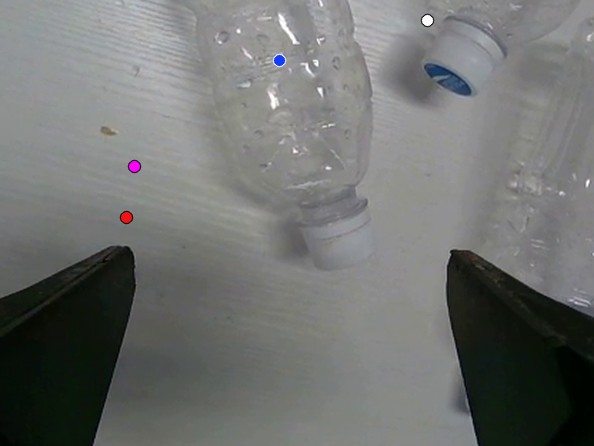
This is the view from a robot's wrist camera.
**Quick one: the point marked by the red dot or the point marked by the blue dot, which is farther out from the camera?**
The point marked by the red dot.

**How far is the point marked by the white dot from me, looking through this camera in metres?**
0.27 m.

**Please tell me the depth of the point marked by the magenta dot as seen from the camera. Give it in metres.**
0.25 m.

